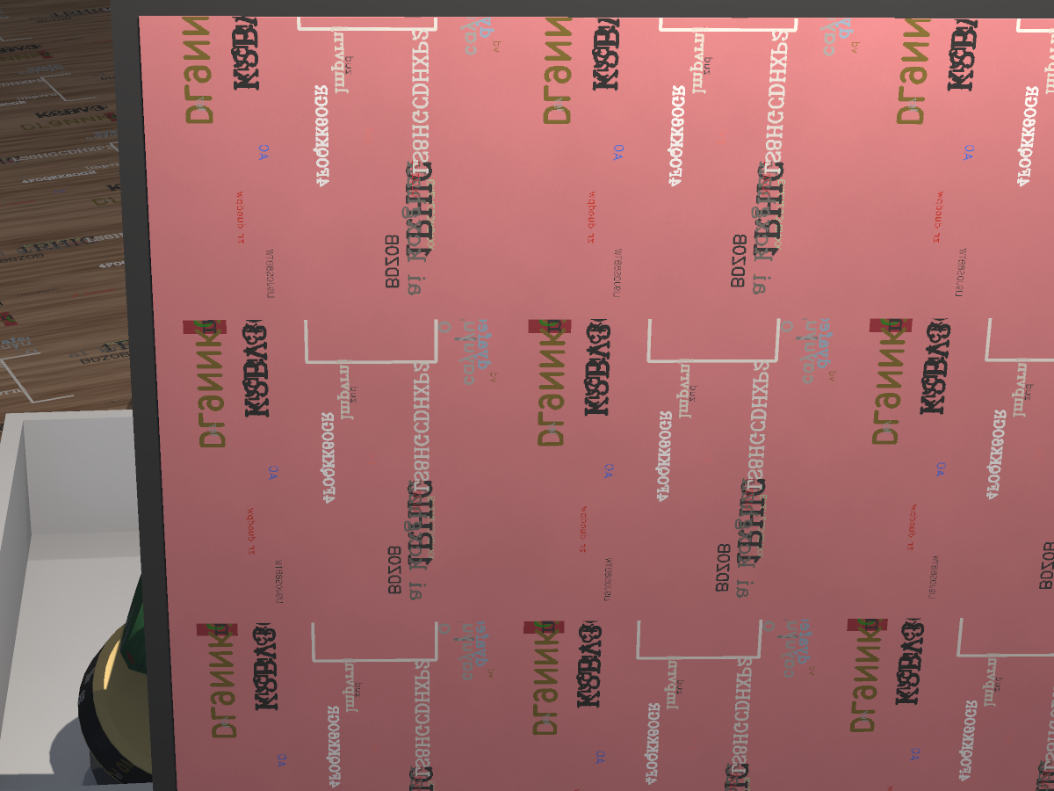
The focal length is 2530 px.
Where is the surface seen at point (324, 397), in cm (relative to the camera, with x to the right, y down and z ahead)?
(-7.0, 0.1, 87.9)

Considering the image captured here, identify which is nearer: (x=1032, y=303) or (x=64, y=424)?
(x=1032, y=303)

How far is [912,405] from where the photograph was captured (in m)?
0.89

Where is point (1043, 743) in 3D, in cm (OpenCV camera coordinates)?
(19.3, 13.0, 94.8)

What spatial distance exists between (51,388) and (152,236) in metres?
0.82

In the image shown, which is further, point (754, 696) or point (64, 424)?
point (64, 424)

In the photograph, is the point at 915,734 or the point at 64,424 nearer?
the point at 915,734

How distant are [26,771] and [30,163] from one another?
0.92 meters

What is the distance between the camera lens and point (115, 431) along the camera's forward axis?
1429 mm

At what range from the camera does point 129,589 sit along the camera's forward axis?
1392 millimetres

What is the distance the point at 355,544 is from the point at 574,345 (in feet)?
0.35

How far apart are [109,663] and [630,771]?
12.66 inches

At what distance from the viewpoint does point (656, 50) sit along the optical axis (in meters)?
0.83

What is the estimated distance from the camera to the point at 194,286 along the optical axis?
2.823 feet

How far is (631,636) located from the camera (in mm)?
923

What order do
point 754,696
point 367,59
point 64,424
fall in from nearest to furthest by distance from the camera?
point 367,59, point 754,696, point 64,424

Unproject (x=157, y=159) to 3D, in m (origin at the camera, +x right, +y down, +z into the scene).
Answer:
(-0.123, -0.078, 0.841)

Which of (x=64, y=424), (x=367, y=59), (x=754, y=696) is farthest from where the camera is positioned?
(x=64, y=424)

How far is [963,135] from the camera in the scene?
0.85 meters

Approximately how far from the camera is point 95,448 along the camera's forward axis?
1.43m

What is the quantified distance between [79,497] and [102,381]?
0.22 meters

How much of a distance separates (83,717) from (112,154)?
973 millimetres

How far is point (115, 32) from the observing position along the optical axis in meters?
0.82
